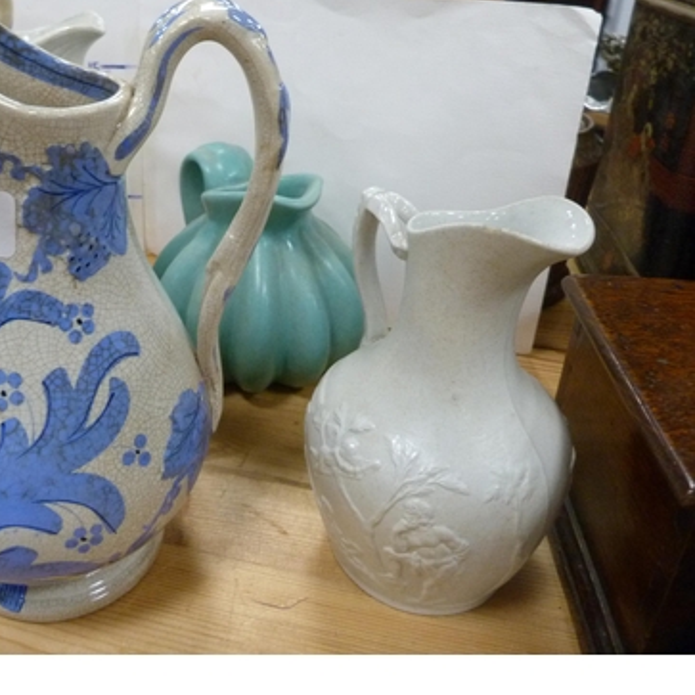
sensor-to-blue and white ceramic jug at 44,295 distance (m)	0.48
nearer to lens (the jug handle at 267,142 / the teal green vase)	jug handle
